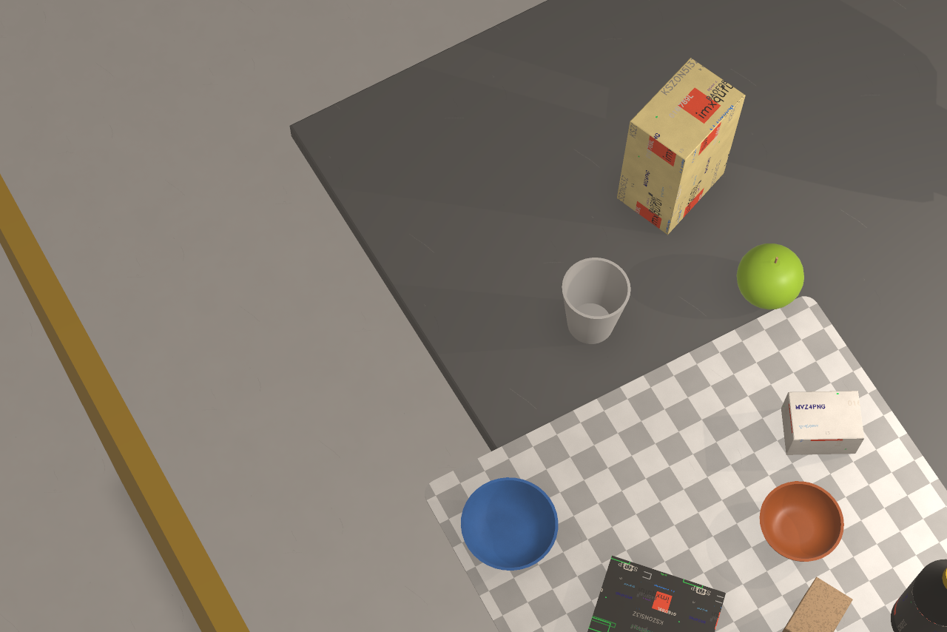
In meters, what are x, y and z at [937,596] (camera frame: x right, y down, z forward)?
(0.433, 0.263, 1.608)

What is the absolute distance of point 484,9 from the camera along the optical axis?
9.576 ft

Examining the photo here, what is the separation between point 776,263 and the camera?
1825mm

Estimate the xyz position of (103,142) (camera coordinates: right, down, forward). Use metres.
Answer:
(-0.603, -0.282, 2.799)

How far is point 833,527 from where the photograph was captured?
1.752m

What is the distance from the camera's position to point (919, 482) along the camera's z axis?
1790 millimetres

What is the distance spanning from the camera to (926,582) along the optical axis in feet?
5.315

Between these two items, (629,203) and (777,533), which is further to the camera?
(629,203)

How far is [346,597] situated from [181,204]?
705 millimetres

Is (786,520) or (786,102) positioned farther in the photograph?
(786,102)

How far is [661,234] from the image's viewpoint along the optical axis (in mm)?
1916

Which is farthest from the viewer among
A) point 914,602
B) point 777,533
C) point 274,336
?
point 274,336

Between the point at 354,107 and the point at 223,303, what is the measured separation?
30.23 inches

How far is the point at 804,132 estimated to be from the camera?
1976mm

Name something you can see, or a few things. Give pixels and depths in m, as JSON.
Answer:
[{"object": "bowl", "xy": [509, 524], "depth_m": 1.762}, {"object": "cup", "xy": [594, 298], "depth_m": 1.866}]

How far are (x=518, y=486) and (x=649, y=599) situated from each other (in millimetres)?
174

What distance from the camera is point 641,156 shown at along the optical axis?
182.6 cm

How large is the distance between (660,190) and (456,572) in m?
0.847
